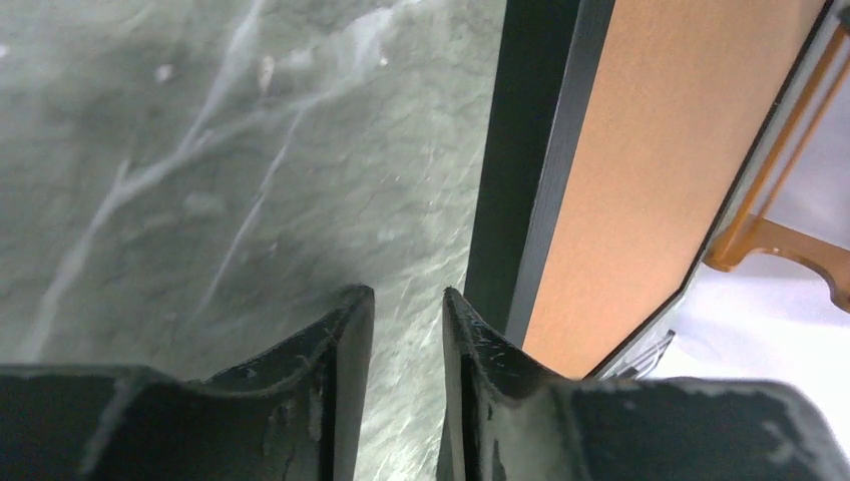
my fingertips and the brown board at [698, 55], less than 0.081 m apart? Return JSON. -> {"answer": false}
